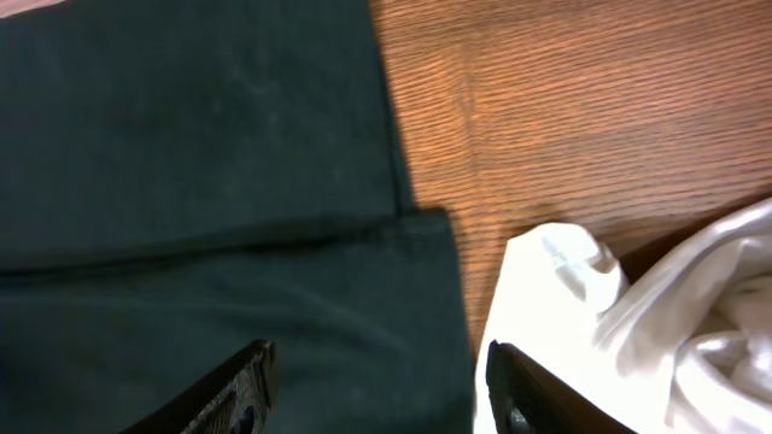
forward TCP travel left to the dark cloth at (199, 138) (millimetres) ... 119
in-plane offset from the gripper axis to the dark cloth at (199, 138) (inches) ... 4 to the left; 1 up
